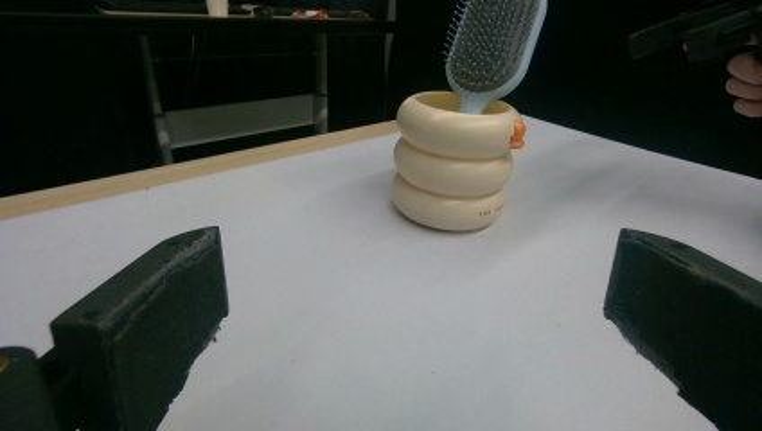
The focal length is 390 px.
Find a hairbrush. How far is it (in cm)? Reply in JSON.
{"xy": [493, 35], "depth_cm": 30.5}
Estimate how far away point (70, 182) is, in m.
1.300
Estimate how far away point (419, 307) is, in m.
0.250
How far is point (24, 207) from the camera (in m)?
0.350
